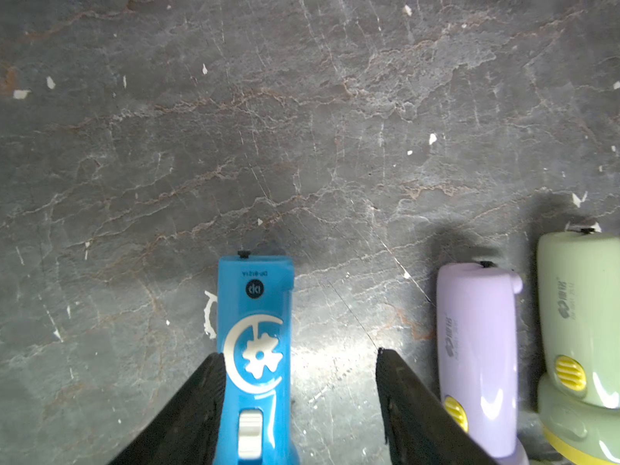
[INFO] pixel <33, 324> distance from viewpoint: 0.129 m.
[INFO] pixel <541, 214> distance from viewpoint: 0.171 m.
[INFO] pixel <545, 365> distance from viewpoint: 0.180 m.
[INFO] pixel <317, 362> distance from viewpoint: 0.156 m.
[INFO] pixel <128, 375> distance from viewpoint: 0.139 m.
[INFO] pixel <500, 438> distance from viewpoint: 0.138 m.
